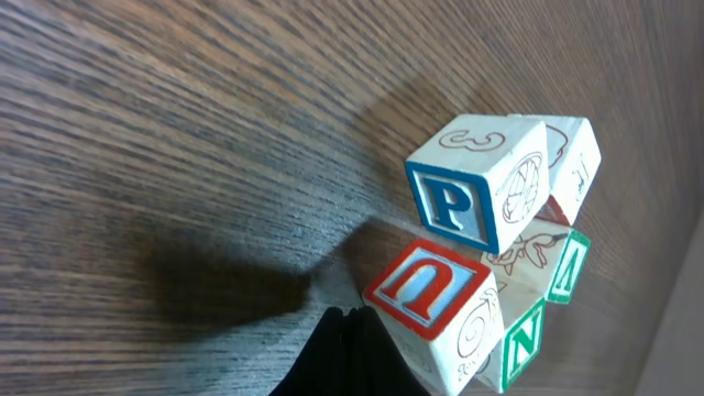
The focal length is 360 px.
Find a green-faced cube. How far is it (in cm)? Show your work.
Location: (541, 263)
Edge pixels: (523, 283), (556, 224)
Apparent size = √((556 - 523)² + (283 - 224)²) = 68 px
Physical size ≈ 2.6 cm
Distance = focal length · physical size / apparent size = 360 · 2.6 / 68 = 13.8 cm
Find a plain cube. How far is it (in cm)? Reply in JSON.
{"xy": [573, 147], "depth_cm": 12.0}
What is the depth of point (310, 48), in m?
0.083
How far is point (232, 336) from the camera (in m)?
0.088
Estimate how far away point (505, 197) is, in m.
0.096
